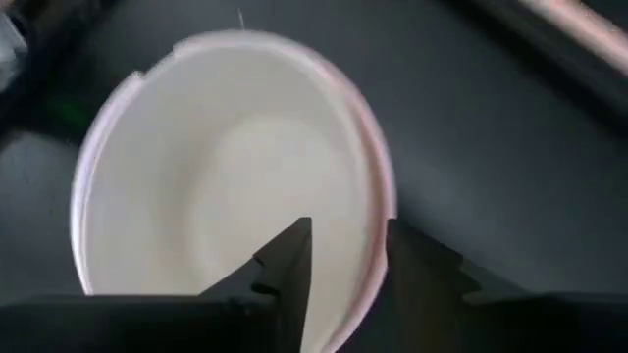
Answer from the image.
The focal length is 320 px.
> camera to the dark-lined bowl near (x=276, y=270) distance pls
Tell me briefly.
I can't spot any dark-lined bowl.
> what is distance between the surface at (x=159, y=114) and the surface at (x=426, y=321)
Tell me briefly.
It comes to 7.4in.
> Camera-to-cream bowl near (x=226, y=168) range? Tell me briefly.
It's about 8.6in away.
